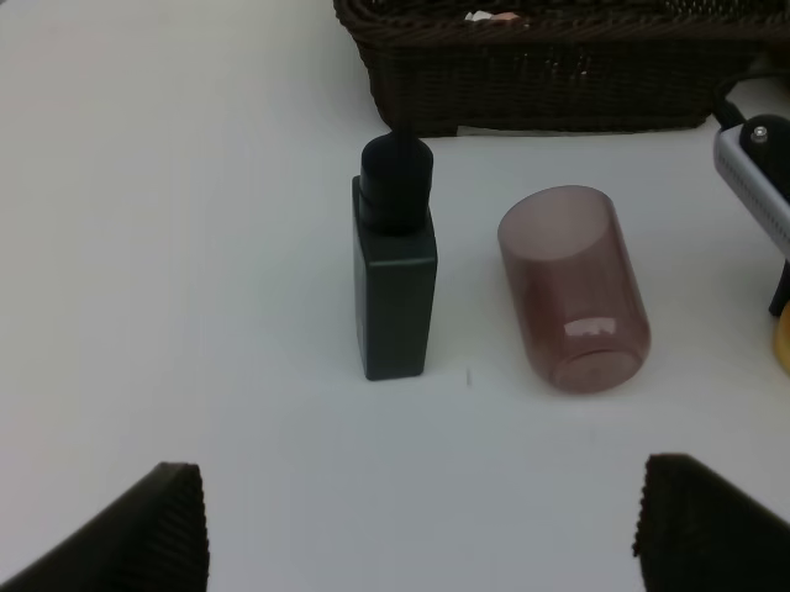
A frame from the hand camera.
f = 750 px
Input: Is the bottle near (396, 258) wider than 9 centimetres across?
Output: no
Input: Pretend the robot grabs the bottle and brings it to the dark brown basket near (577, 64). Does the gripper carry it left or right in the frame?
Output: right
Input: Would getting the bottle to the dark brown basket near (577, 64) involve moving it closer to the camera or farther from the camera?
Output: farther
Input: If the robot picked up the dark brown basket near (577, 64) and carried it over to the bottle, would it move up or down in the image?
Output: down
